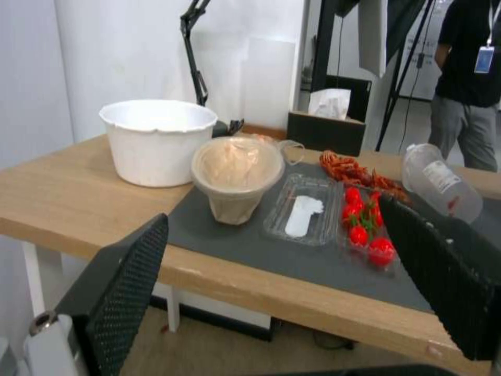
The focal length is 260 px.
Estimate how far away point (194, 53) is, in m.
0.902
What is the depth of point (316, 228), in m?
0.409
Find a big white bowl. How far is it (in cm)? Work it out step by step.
Location: (155, 136)
Edges: (109, 143), (203, 143)
Size in pixels = 203 - 109 = 94 px
True size ≈ 17.4 cm
Depth = focal length · true size / size in pixels = 260 · 17.4 / 94 = 48.1 cm
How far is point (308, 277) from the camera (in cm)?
33.2
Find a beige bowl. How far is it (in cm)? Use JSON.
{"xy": [234, 168], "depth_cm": 49.7}
